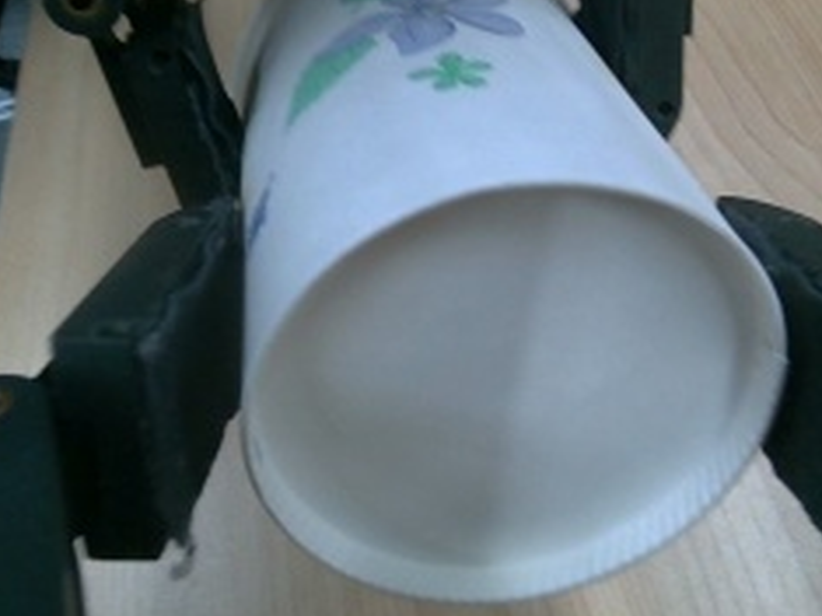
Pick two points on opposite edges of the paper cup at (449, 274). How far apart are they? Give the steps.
Physical size ≈ 5.0 cm
Endpoints: (243, 427), (648, 128)
Size in pixels = sqrt((648 - 243)^2 + (427 - 128)^2) = 503 px
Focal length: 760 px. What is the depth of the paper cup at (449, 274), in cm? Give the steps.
Depth = focal length * physical size / size in pixels = 760 * 5.0 / 503 = 7.6 cm
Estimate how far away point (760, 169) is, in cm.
22.2
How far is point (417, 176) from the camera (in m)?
0.068
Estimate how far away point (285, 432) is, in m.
0.074
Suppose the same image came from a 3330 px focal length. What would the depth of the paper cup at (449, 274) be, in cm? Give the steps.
Depth = focal length * physical size / size in pixels = 3330 * 5.0 / 503 = 33.1 cm
